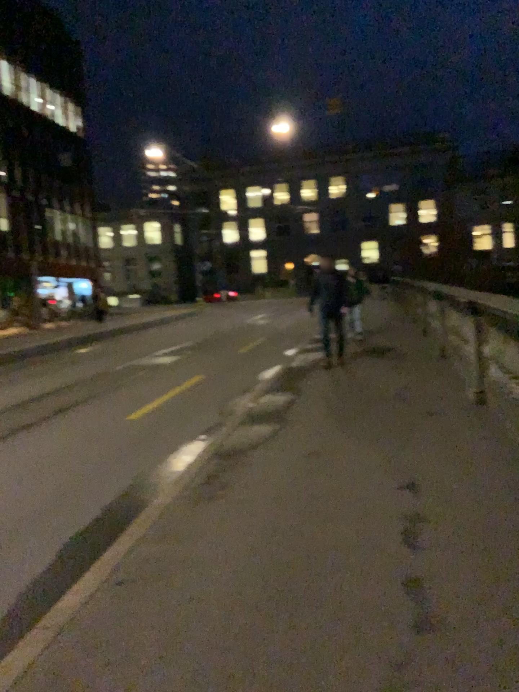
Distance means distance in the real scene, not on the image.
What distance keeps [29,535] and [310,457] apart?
2241 mm

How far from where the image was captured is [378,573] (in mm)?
2859

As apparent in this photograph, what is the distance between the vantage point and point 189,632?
2.56 metres

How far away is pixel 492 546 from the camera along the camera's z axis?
9.77 feet

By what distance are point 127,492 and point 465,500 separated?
2.60 metres

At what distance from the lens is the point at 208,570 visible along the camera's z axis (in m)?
3.09

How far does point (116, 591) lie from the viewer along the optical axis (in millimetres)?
2988

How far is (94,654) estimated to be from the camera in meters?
2.48

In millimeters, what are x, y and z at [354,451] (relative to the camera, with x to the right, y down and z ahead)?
(808, 954, 4895)

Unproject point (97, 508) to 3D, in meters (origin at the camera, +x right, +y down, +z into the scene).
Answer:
(-1.23, 1.29, 4.42)

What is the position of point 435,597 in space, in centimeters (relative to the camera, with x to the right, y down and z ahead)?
(79, 116, 259)

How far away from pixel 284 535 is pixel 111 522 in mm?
1380

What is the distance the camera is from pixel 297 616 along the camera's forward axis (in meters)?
2.59

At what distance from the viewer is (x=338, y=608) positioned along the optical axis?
2.61 metres

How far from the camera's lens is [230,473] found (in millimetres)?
4723
